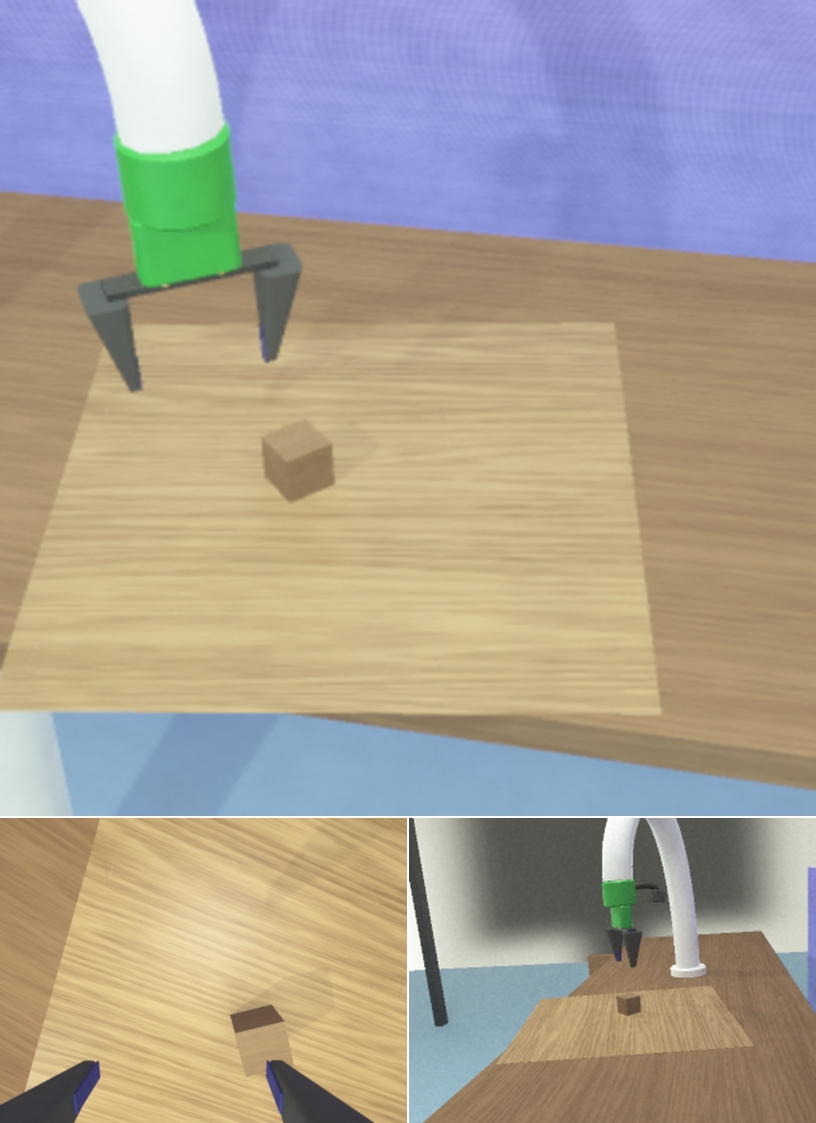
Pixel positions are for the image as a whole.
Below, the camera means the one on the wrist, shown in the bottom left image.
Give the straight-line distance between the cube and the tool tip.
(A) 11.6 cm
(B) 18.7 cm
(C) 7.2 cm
C

